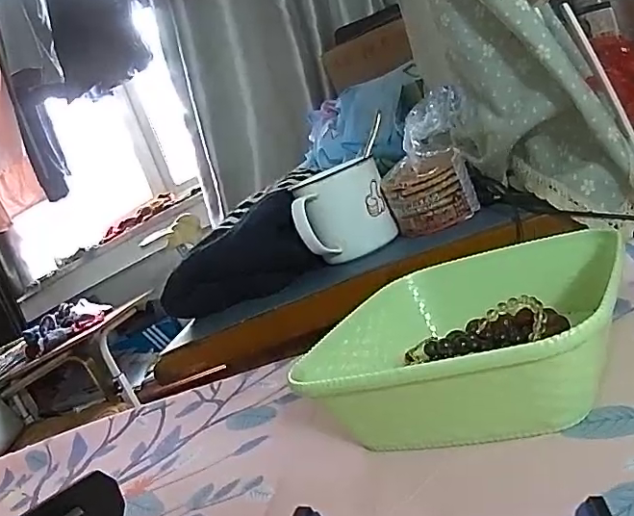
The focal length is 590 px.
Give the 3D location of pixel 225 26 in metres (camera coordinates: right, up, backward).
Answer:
(-0.298, 0.699, -1.681)

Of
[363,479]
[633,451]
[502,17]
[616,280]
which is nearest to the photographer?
[633,451]

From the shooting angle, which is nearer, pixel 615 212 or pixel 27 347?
pixel 615 212

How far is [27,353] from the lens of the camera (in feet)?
5.906

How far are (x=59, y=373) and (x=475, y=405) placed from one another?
189.4 centimetres

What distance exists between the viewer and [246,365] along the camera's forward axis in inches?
21.97

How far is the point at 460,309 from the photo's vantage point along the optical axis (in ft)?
1.306

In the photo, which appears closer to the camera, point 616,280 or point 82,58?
point 616,280

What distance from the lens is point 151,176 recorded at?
2.119m

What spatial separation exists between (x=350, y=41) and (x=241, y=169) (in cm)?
50.2

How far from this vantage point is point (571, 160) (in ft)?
1.495

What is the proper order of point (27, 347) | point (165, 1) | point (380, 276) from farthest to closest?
point (27, 347), point (165, 1), point (380, 276)

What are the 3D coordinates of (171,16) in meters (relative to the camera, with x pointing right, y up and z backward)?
(-0.472, 0.749, -1.689)

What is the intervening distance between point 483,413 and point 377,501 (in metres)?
0.065

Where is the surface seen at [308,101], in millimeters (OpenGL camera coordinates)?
(-36, 431, -1598)

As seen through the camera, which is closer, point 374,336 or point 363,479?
point 363,479

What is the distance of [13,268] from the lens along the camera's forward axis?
2081mm

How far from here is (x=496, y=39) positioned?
46.3cm

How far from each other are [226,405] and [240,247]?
0.554 feet

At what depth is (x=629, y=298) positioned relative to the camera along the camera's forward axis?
346 mm

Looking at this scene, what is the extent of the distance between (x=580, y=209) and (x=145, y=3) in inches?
65.23

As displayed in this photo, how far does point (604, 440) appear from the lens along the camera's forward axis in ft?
0.732

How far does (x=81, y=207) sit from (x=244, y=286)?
1737 mm
